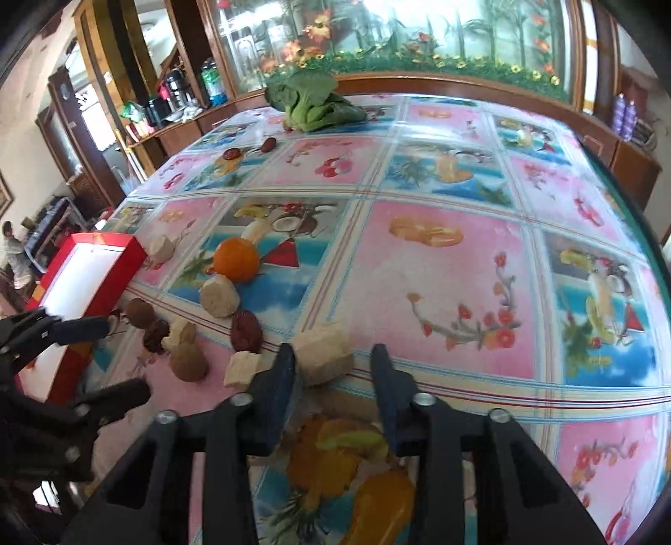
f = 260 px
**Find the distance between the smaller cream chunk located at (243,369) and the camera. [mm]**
110 millimetres

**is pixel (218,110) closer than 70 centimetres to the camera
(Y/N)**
N

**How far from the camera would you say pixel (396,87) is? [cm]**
86.3 centimetres

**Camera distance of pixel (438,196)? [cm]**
19.8 centimetres

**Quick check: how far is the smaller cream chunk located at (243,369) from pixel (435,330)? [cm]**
10.0 centimetres

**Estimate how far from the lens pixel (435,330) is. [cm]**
13.0 centimetres

